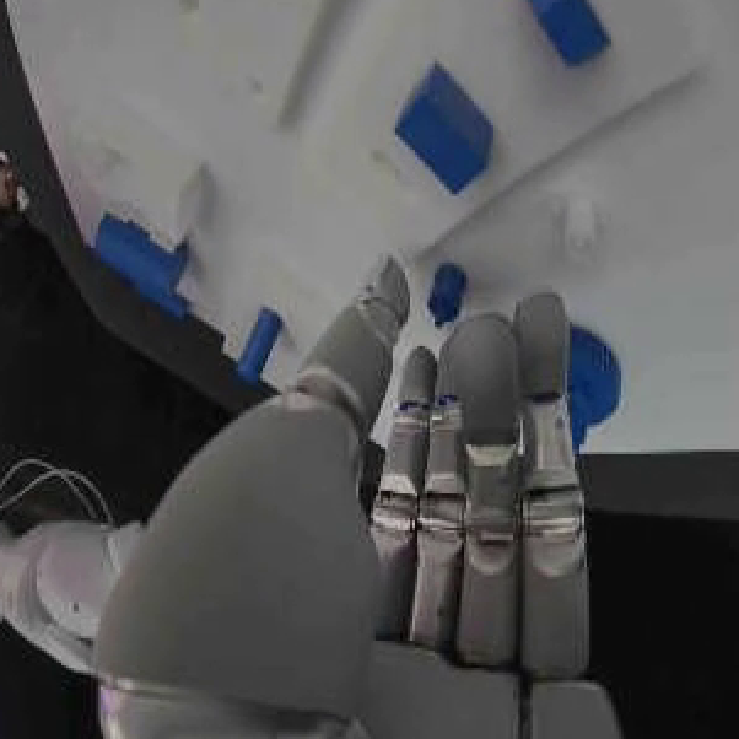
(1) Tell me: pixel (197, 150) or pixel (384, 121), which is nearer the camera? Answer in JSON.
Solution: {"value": "pixel (384, 121)"}
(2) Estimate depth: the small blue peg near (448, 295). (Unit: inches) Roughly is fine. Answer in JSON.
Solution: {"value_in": 5}
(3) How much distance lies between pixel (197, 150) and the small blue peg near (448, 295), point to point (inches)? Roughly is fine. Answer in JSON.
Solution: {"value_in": 5}
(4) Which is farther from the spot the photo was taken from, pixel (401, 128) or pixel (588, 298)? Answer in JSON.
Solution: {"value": "pixel (588, 298)"}
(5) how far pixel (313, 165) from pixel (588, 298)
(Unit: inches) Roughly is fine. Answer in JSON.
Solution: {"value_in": 4}
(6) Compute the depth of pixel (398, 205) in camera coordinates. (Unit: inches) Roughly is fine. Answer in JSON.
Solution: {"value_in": 4}
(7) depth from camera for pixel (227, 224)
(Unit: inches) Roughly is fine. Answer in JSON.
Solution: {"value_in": 6}
